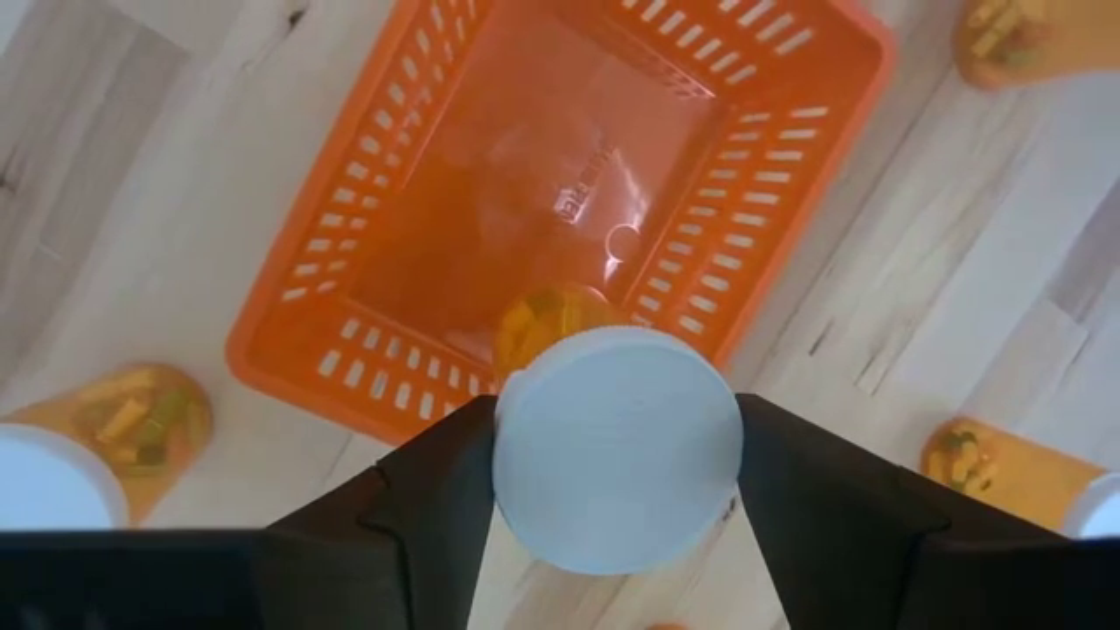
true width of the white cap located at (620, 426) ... 1.7 inches
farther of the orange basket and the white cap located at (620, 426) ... The orange basket
